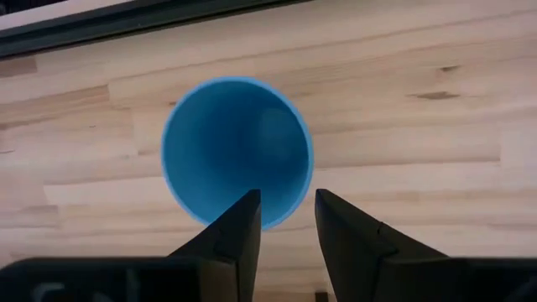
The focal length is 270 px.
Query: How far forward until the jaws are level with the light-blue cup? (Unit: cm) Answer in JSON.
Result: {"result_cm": 11.6}
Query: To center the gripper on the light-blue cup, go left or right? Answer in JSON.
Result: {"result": "left"}
